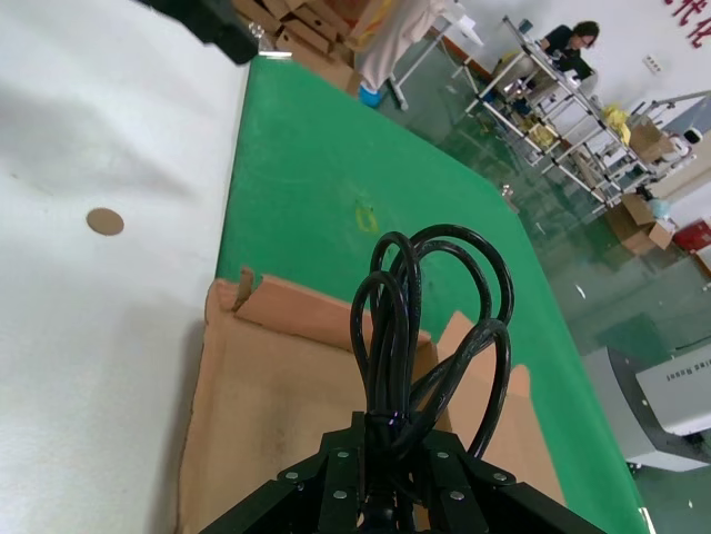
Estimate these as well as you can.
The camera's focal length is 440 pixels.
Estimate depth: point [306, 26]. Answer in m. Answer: 1.446 m.
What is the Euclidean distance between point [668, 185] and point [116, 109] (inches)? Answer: They're about 257.0 in apart.
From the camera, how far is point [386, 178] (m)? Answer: Approximately 0.644 m.
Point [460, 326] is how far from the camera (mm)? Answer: I'd say 443 mm.
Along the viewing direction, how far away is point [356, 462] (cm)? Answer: That's 11.3 cm.
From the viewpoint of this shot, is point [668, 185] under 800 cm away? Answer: Yes
